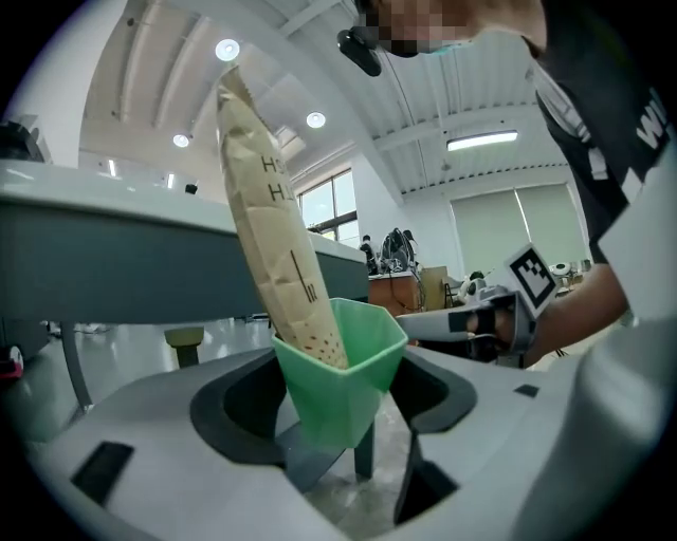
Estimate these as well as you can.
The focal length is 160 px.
(1) Identify the one closer to the camera: the point at (426, 268) or the point at (359, 225). Format: JSON
Solution: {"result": "point at (426, 268)"}
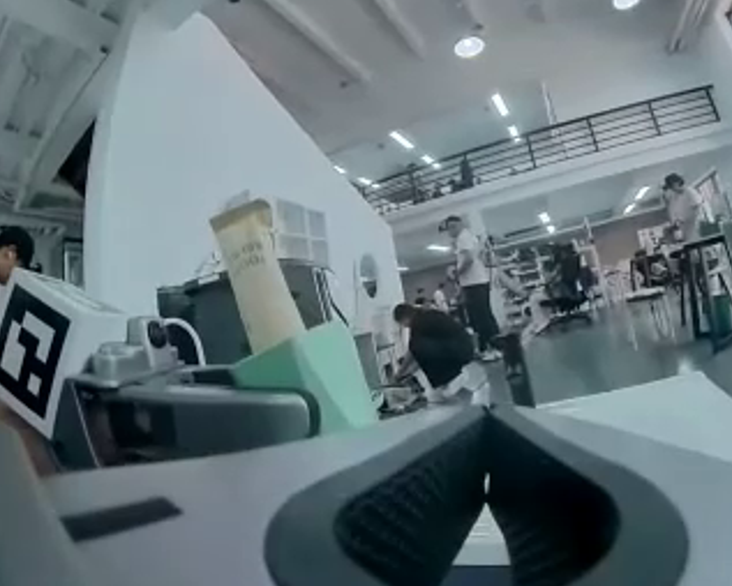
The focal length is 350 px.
(2) Identify the one closer to the camera: the point at (629, 84) or the cup at (257, 278). Format: JSON
Solution: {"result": "cup at (257, 278)"}
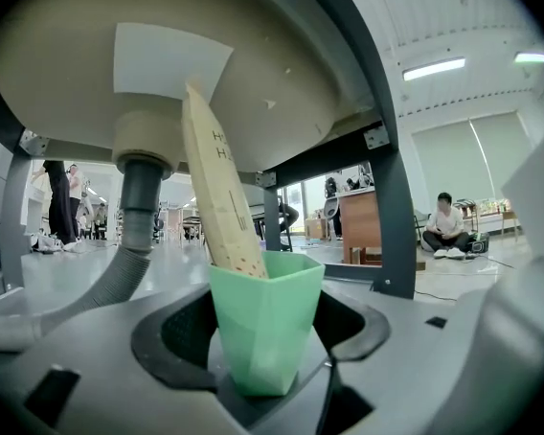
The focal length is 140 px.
(3) Identify the one closer to the camera: the point at (291, 194) or the point at (272, 106). Format: JSON
Solution: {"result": "point at (272, 106)"}
